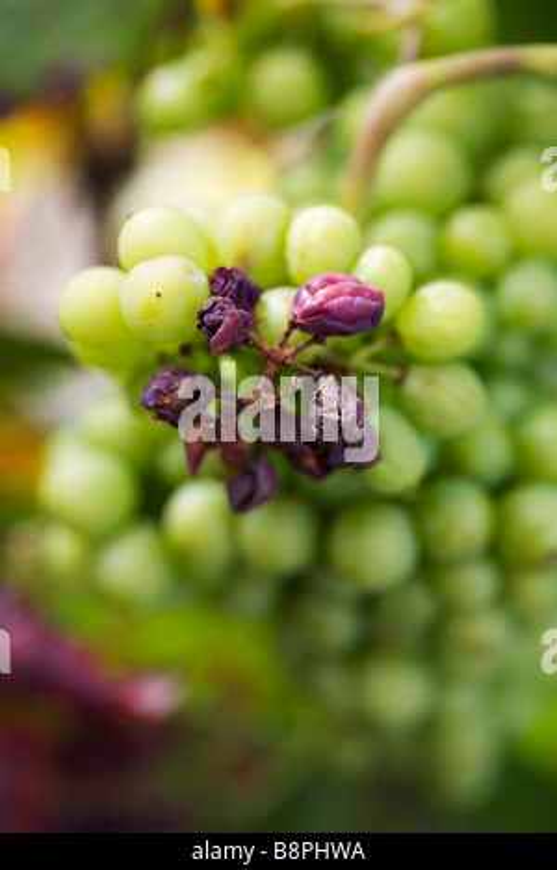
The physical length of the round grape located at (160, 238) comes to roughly 1.1 cm.
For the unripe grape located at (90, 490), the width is 1.3 cm.
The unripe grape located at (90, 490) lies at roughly 24.4 cm from the camera.
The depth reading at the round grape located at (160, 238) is 20.4 cm.
